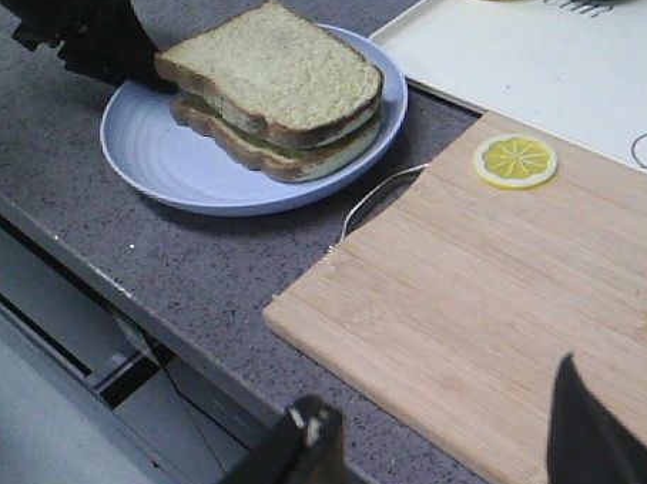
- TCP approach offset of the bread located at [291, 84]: 16.1 inches
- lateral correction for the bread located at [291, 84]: left: 4.0 inches
